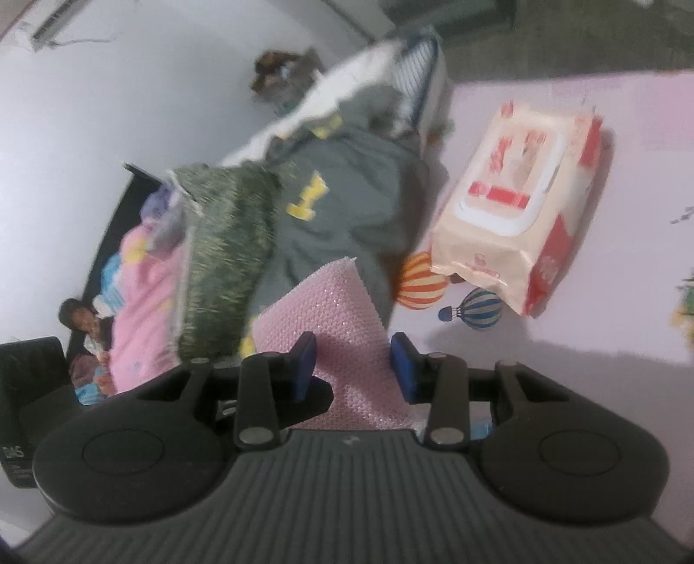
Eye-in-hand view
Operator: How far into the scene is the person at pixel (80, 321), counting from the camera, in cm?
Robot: 143.2 cm
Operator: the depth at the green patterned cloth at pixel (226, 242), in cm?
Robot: 51.5 cm
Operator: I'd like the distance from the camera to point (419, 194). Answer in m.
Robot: 0.326 m
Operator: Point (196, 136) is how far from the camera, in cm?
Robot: 211.1 cm
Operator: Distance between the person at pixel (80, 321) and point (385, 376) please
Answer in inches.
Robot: 83.9 in
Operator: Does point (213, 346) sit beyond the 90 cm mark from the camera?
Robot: No
